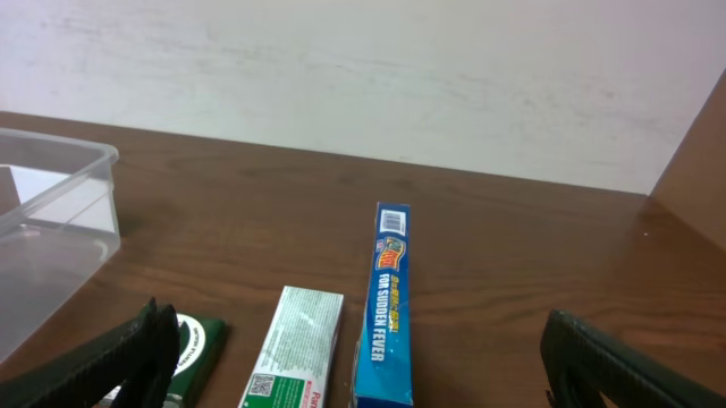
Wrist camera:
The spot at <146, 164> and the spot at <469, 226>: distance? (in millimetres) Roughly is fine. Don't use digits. four hundred forty-one millimetres
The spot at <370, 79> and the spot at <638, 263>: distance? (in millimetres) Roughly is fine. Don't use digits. four hundred thirty-nine millimetres
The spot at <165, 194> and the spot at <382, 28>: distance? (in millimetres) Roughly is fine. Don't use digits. three hundred sixty-nine millimetres
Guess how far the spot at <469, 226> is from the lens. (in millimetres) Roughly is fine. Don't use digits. four hundred eighty-two millimetres
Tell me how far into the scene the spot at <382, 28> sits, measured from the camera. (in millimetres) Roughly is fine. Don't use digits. five hundred twenty-five millimetres
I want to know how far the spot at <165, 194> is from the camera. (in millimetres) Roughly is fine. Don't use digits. four hundred forty-five millimetres
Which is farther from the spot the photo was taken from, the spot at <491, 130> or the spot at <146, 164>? the spot at <491, 130>
